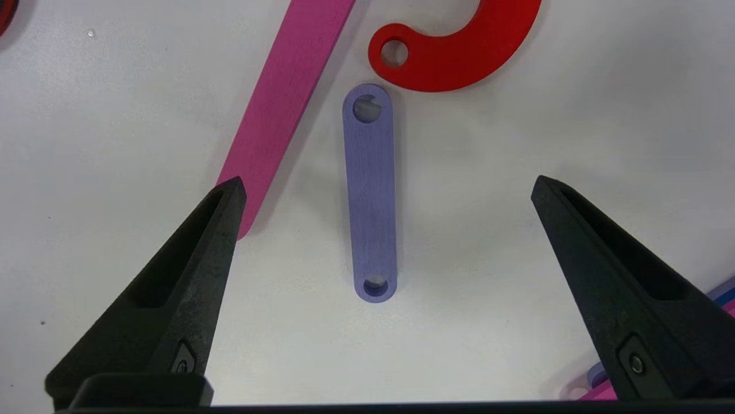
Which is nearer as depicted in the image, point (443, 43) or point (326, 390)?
point (443, 43)

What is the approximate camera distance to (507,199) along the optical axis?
149mm

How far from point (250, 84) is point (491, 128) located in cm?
9.1

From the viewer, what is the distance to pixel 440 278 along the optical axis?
16.1cm

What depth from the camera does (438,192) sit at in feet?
0.486

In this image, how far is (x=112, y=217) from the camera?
0.150 m

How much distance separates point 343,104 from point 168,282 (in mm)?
83

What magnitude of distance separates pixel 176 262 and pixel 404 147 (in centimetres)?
8.9

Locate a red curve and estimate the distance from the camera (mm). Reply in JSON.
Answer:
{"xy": [459, 52], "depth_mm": 126}

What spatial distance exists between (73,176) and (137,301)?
3.96 inches

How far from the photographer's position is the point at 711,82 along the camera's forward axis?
135mm

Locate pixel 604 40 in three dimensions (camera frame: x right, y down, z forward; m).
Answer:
(0.086, -0.058, 0.131)

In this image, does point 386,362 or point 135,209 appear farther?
point 386,362

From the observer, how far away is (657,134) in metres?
0.141

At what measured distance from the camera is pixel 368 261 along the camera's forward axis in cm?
15.2

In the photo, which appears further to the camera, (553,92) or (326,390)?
(326,390)

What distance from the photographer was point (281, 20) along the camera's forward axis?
0.128 m

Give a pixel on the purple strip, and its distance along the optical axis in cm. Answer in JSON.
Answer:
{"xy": [370, 195], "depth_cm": 14.3}

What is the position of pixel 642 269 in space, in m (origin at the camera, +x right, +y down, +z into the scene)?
(0.065, 0.015, 0.086)
